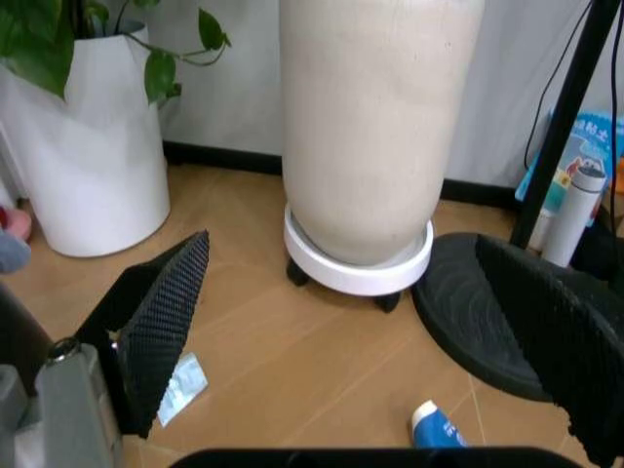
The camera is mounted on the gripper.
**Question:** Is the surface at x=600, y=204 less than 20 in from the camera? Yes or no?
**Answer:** No

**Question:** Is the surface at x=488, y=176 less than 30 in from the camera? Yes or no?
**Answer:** No

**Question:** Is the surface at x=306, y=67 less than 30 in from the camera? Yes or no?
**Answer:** Yes

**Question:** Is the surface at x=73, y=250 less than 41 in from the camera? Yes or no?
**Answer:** Yes

